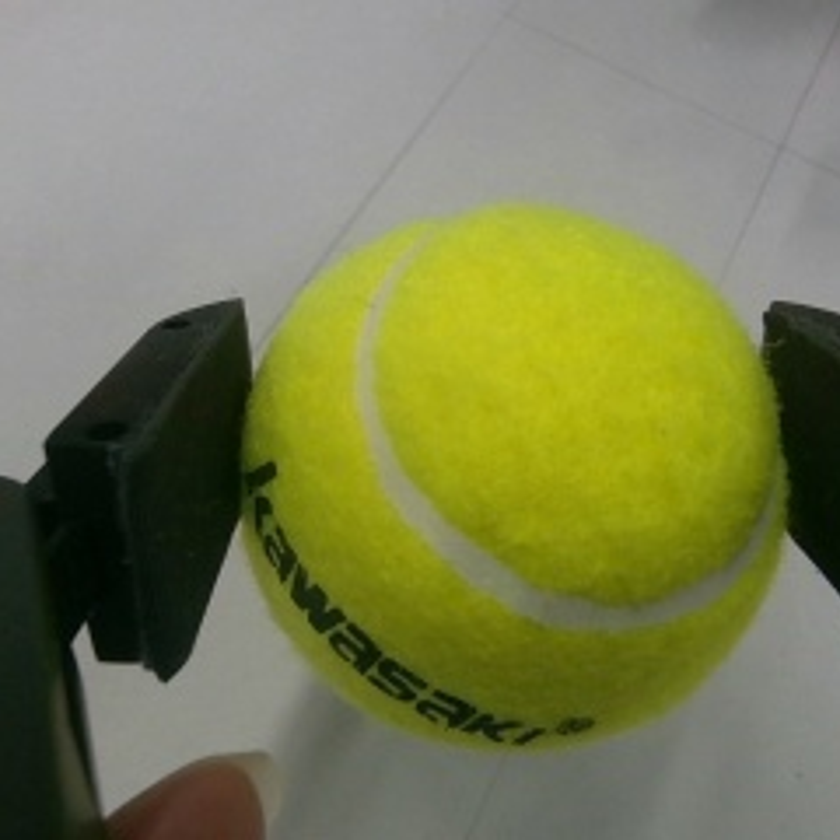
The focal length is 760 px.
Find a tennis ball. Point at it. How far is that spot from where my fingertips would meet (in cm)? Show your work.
Where the fingertips would meet: pixel (488, 387), depth: about 10.8 cm
Tennis ball: pixel (512, 470), depth: about 7.7 cm
Forward = object depth - fingertip depth = 7.7 - 10.8 = -3.1 cm
Right of the fingertips: about 0.1 cm
Down from the fingertips: about 1.0 cm
Straight-line distance = sqrt(forward^2 + right^2 + down^2) = sqrt((-3.1)^2 + 0.1^2 + 1.0^2) = 3.3 cm
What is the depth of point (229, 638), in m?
0.15
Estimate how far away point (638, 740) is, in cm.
15.8
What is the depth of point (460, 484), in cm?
7.7
